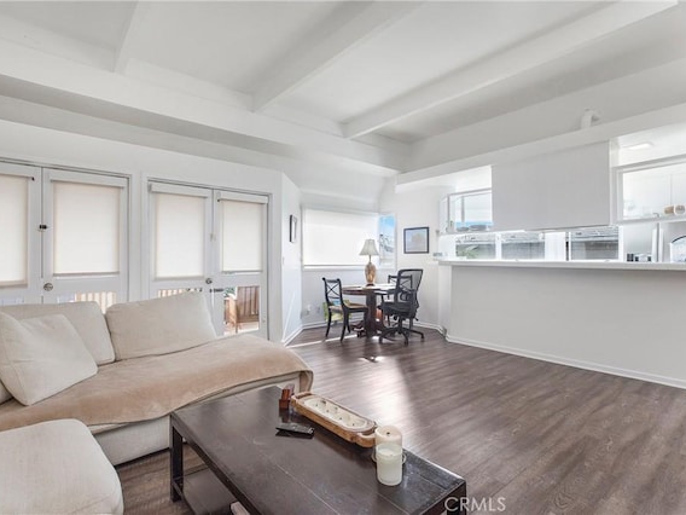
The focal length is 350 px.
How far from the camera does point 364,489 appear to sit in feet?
3.92

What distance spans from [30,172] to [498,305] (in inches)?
210

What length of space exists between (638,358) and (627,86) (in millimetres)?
3028

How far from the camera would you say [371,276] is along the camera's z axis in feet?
19.1

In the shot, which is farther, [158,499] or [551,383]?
[551,383]

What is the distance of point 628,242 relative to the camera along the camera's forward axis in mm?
4064

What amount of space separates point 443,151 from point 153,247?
461 cm

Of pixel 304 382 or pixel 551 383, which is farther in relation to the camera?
pixel 551 383

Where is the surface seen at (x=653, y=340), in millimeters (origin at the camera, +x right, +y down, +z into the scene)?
(3062, 817, 3585)

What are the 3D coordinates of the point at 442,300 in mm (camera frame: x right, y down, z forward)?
(1642, 712, 5920)

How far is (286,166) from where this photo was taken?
5559 millimetres

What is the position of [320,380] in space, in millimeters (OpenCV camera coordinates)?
(-223, 1202, 3465)

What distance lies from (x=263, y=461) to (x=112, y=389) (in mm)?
1181

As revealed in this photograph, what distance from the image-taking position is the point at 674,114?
11.5ft

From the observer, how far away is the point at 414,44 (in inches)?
135

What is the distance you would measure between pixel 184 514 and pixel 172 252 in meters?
2.89

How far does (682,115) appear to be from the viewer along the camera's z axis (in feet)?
11.3

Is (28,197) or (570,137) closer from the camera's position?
(28,197)

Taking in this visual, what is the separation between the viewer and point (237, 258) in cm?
447

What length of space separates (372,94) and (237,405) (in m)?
3.94

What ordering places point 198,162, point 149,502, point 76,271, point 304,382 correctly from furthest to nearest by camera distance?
1. point 198,162
2. point 76,271
3. point 304,382
4. point 149,502

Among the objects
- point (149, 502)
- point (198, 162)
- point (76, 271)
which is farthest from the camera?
point (198, 162)

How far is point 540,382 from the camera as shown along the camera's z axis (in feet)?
11.4
